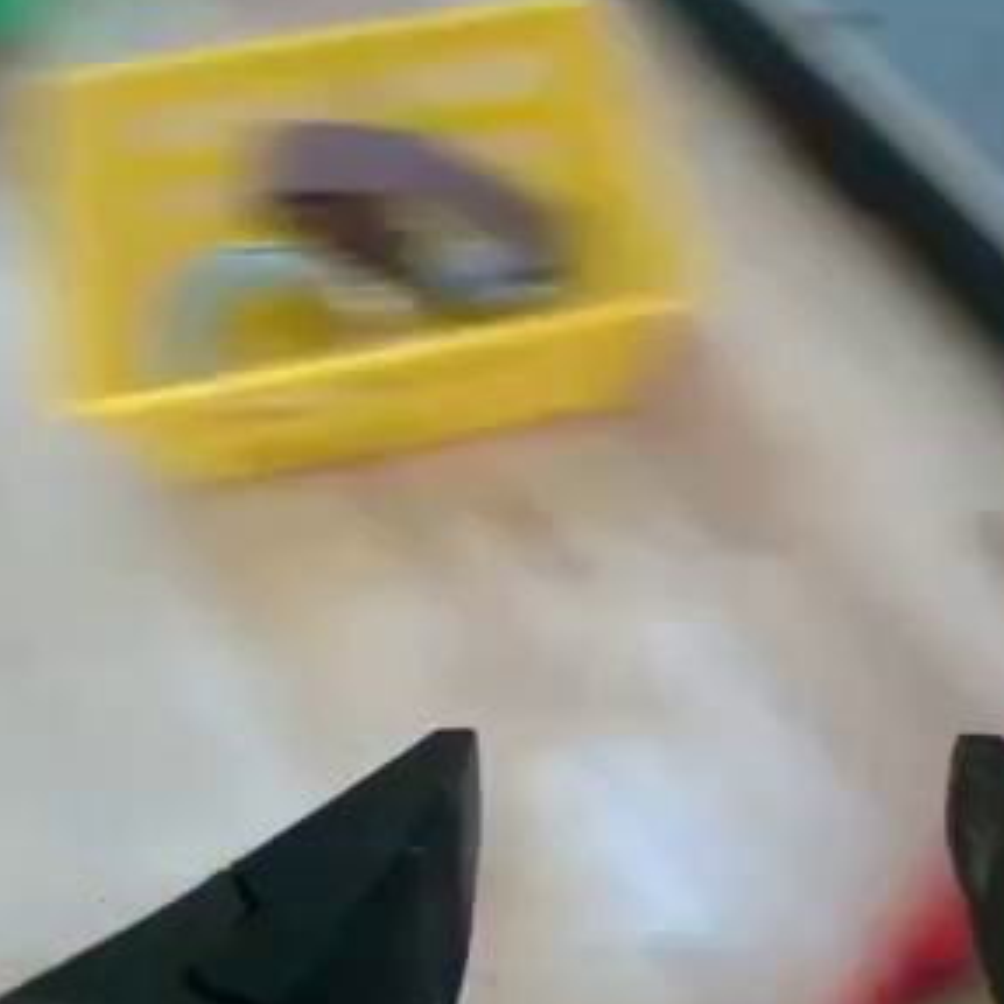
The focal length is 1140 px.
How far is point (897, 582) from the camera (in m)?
0.30
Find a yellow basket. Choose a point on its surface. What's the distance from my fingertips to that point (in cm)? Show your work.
Where the fingertips would meet: at (721, 783), depth: about 10.9 cm
Yellow basket: at (481, 75), depth: about 32.6 cm
Forward = object depth - fingertip depth = 32.6 - 10.9 = 21.7 cm
Right of the fingertips: about -4.8 cm
Down from the fingertips: about -16.6 cm
Straight-line distance = sqrt(forward^2 + right^2 + down^2) = sqrt(21.7^2 + (-4.8)^2 + (-16.6)^2) = 27.7 cm
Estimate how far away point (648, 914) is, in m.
0.27
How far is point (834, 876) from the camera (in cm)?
27.2
